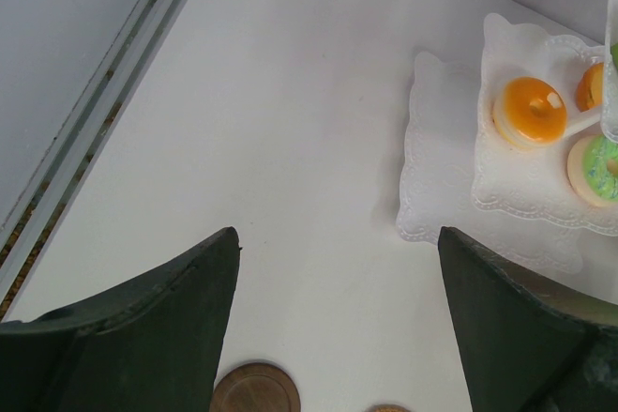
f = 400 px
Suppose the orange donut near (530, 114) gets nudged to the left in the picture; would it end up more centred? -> Yes.
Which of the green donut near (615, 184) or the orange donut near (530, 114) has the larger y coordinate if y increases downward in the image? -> The green donut.
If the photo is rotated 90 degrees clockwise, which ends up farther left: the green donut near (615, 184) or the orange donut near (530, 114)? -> The green donut.
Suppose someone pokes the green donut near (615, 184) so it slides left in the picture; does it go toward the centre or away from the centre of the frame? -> Toward the centre.
